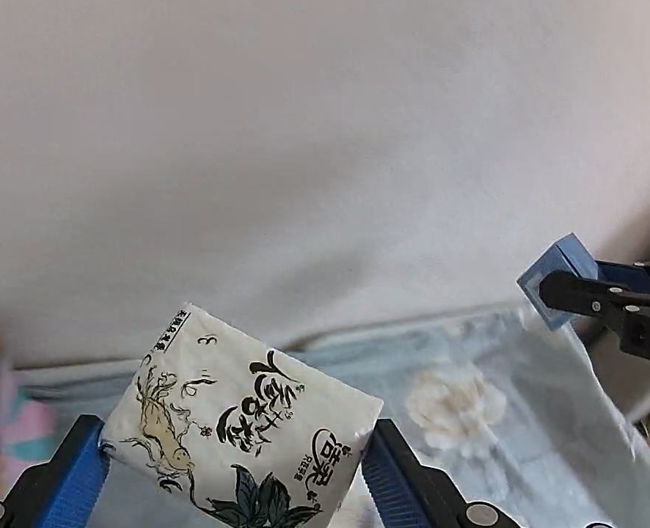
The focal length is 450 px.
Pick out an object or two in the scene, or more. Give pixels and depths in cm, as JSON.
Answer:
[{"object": "white tissue pack", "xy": [244, 441], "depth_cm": 9.8}, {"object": "pale blue floral cloth", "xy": [494, 419], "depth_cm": 40.2}]

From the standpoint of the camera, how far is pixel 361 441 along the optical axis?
104 mm

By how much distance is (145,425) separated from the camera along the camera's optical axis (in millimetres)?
95

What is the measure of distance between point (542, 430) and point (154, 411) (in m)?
0.433

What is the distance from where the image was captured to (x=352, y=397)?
0.110 meters

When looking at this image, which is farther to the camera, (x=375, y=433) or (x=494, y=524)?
(x=375, y=433)

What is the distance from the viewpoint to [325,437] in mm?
102

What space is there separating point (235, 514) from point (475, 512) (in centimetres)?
5.4

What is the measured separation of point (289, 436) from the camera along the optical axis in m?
0.100

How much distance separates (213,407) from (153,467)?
0.020 meters

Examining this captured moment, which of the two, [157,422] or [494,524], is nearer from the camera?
[494,524]

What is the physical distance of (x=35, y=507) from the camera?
2.30 inches

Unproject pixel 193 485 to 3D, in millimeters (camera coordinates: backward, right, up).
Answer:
(-90, -29, -50)

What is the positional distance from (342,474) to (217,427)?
0.032 m

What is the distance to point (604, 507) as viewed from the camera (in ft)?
1.198

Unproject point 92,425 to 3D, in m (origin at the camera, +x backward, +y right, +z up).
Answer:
(-0.091, -0.054, -0.037)

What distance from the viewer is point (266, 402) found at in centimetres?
10.4
